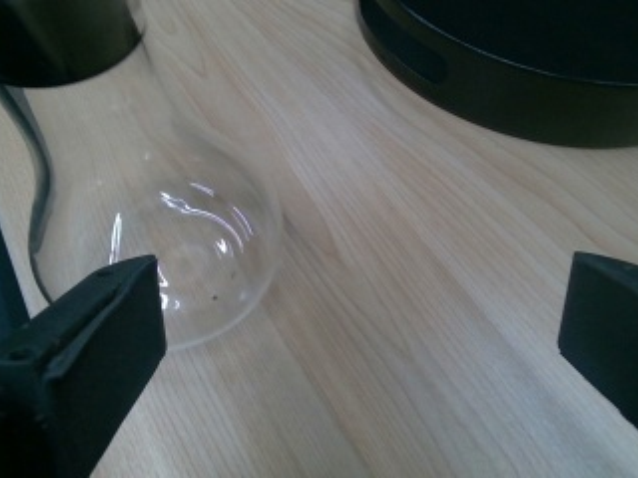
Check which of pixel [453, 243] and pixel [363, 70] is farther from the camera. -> pixel [363, 70]
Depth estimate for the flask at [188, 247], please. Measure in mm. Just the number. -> 190
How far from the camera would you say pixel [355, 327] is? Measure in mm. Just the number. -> 176
